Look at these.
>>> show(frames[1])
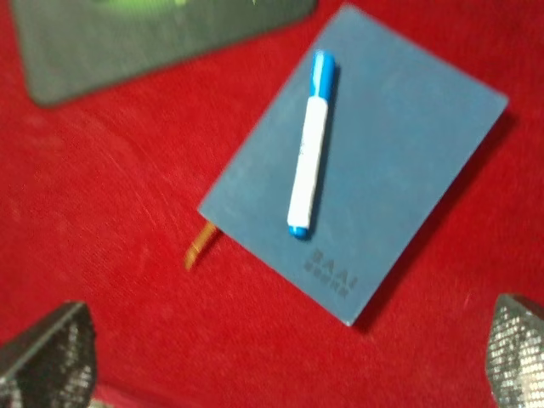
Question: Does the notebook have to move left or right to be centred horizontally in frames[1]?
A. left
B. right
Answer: A

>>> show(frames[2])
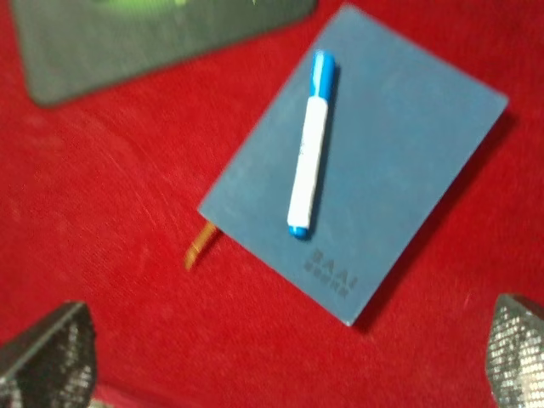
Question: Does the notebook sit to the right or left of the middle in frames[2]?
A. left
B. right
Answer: B

